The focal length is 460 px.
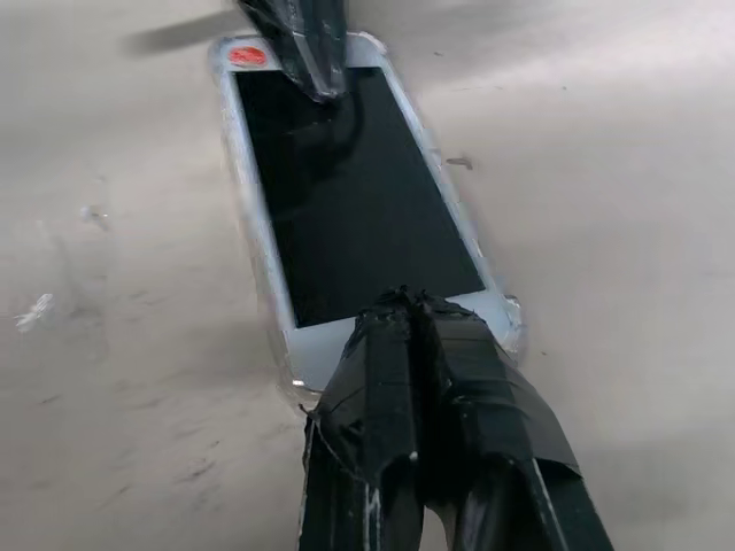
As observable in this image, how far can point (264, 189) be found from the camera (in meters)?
0.121

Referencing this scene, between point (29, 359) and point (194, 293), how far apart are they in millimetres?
39

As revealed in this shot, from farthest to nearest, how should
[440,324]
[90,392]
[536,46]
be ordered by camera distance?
[536,46] → [90,392] → [440,324]

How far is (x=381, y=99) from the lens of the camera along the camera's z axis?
0.138 m

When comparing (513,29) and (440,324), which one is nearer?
(440,324)

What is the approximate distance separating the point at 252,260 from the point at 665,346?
10.2cm

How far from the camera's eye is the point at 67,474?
0.298 ft

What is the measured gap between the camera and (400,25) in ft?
0.508

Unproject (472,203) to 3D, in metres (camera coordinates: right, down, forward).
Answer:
(0.030, -0.020, 0.124)

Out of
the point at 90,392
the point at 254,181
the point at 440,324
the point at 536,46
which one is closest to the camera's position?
the point at 440,324

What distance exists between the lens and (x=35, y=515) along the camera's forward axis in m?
0.087

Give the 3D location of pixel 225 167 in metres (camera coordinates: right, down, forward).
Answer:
(-0.038, -0.030, 0.125)

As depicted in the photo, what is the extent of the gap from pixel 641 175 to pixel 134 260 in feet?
0.465

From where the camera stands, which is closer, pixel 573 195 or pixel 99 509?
pixel 99 509

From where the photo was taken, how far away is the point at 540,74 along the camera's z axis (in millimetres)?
148

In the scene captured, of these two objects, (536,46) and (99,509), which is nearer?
(99,509)

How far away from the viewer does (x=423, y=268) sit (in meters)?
0.113

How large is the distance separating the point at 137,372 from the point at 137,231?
0.038 metres

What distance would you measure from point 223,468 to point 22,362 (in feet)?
0.174

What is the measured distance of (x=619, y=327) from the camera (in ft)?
0.356

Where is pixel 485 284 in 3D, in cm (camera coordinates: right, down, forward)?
(3.1, 0.2, 11.3)

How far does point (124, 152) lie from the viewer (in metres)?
0.127

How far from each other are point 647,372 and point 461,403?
0.068m
